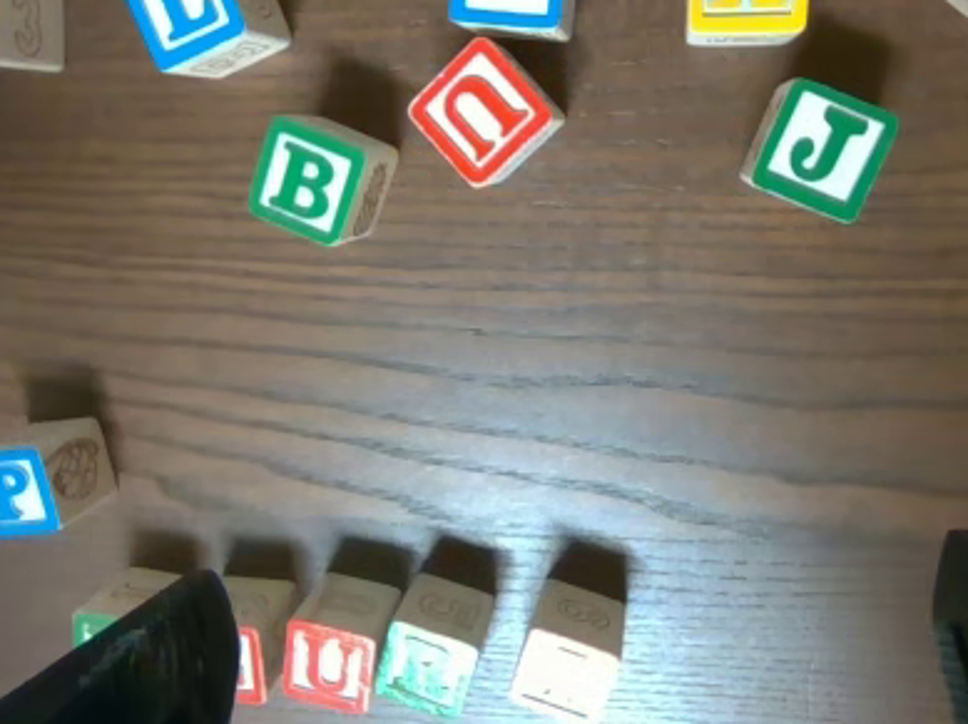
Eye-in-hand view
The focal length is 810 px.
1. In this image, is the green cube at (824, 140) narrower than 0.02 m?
Nope
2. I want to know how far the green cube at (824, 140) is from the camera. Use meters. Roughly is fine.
Estimated at 0.21 m.
